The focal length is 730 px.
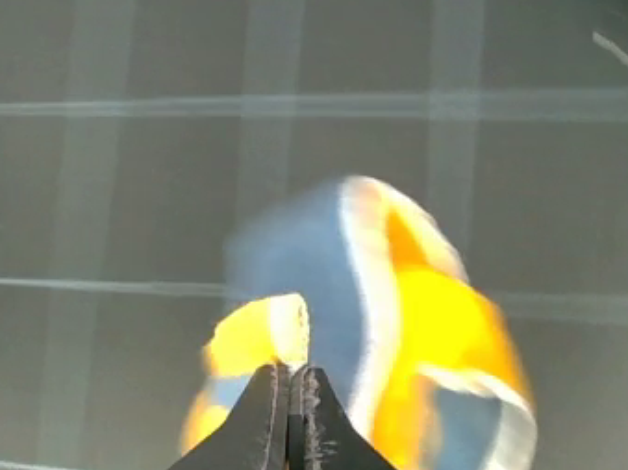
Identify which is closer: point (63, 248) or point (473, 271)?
point (473, 271)

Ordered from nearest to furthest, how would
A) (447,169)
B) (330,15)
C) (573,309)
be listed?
(573,309)
(447,169)
(330,15)

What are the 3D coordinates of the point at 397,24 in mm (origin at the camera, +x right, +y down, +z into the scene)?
(46, -115, 411)

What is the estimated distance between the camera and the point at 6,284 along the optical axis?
1.385ft

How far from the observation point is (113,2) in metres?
0.45

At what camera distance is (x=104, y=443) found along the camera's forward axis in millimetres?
393

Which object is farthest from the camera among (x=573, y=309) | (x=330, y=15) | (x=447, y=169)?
(x=330, y=15)

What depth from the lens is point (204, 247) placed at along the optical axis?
40.6 cm

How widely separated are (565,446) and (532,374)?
3.9 cm

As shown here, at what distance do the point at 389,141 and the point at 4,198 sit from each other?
230 mm

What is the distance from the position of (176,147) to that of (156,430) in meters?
0.16

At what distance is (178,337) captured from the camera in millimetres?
398

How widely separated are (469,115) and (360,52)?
70mm

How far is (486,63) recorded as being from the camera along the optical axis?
0.40 metres

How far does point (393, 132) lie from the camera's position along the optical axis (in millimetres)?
400

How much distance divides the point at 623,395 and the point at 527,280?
0.240 feet

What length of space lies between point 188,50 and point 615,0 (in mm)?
235

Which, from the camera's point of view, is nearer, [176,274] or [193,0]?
[176,274]

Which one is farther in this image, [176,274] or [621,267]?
[176,274]

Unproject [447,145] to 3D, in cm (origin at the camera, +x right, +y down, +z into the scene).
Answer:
(7.1, -4.7, 39.3)

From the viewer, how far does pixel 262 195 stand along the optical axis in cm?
40.6

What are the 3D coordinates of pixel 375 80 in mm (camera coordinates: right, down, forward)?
(33, -84, 407)

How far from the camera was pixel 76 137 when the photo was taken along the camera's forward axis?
0.43 meters
